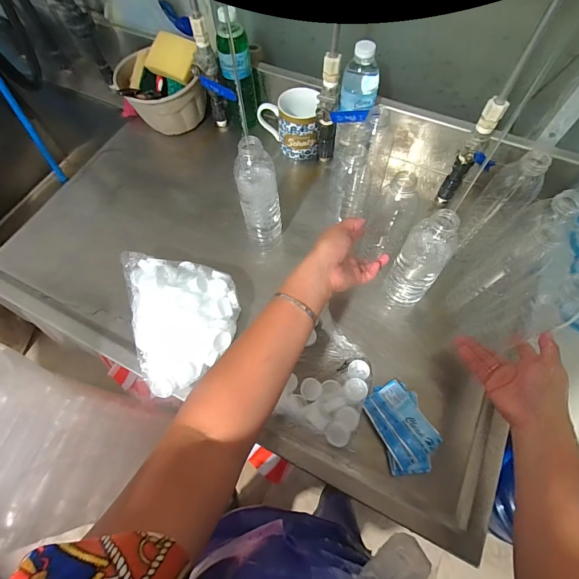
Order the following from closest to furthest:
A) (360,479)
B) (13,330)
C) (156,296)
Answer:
(360,479) < (156,296) < (13,330)

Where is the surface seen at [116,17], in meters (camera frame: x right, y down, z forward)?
(-0.393, -0.616, 0.759)

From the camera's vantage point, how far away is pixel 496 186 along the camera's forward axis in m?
0.47

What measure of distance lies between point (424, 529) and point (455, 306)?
31.1 cm

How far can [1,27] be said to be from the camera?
0.83 m

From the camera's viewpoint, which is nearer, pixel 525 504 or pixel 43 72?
pixel 525 504

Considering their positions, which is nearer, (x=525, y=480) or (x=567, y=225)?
(x=525, y=480)

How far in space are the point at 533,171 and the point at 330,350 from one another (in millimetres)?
362

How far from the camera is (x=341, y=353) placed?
523 mm

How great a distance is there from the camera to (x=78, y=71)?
866 mm

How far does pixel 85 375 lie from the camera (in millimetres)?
1624

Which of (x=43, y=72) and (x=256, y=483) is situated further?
(x=256, y=483)

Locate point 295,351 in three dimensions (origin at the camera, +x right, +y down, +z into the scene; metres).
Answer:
(0.006, 0.066, 0.358)

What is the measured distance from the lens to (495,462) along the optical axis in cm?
45.4

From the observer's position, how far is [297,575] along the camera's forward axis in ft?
0.80

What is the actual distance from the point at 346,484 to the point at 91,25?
39.75 inches

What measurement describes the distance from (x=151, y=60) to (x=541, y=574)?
97.4cm

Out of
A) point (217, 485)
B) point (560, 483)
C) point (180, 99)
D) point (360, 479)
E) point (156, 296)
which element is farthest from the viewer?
point (180, 99)

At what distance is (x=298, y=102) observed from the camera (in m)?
0.65

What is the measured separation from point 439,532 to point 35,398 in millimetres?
607

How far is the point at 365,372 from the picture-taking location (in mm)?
505

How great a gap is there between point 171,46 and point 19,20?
0.50 meters

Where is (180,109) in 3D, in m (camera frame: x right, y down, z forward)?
(-0.222, -0.368, 0.685)
